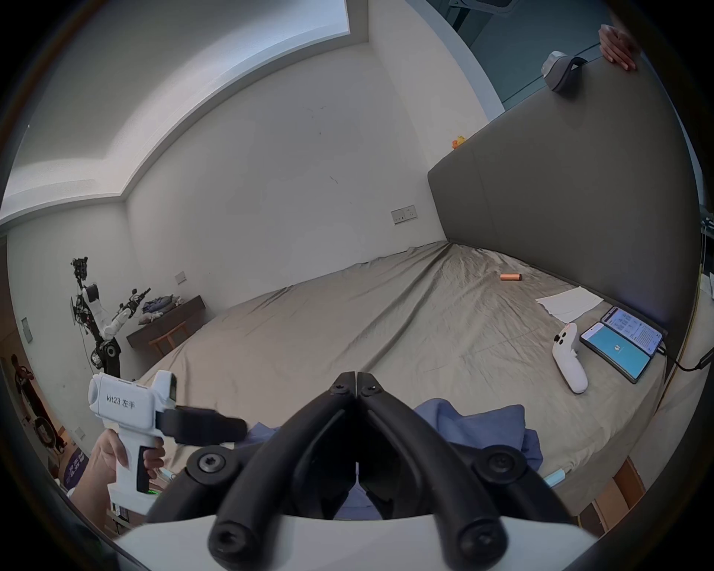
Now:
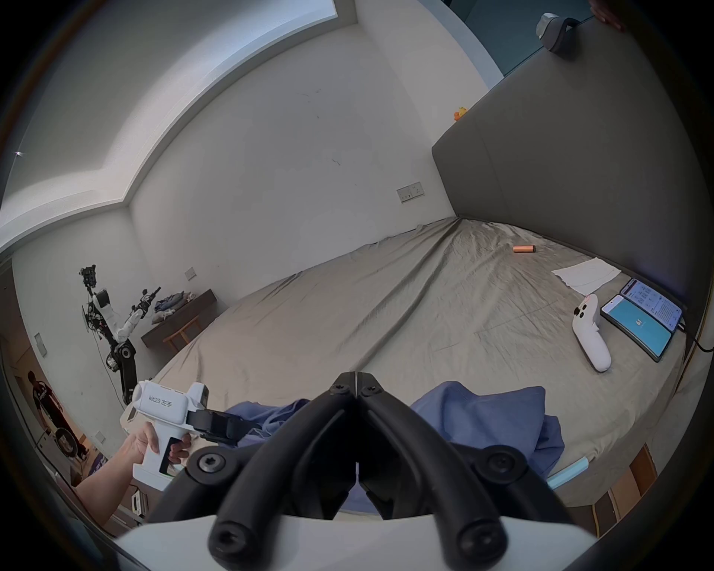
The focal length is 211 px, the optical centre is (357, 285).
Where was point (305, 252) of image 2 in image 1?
[297, 267]
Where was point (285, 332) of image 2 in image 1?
[275, 346]
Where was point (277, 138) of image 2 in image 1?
[279, 151]
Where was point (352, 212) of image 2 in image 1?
[346, 231]
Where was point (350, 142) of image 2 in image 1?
[349, 161]
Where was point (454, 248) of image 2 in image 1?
[444, 273]
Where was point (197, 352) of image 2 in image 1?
[184, 358]
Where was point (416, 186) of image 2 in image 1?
[410, 208]
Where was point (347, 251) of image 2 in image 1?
[338, 268]
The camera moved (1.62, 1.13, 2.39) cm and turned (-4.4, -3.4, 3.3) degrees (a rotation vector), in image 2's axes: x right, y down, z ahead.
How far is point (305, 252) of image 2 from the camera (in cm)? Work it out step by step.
In image 1: (297, 267)
Lens distortion: small
Corrected for the turn = (297, 267) rotated by (4.4, 3.4, -3.3) degrees = (308, 254)
Shift in x = 308 - 305 = 3 px, too small to triangulate
Depth by eye ≈ 156.4 cm
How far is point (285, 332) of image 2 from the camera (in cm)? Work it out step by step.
In image 1: (275, 346)
Lens distortion: small
Corrected for the turn = (275, 346) rotated by (4.4, 3.4, -3.3) degrees = (294, 332)
Shift in x = 294 - 285 = 9 px, too small to triangulate
Depth by eye ≈ 69.4 cm
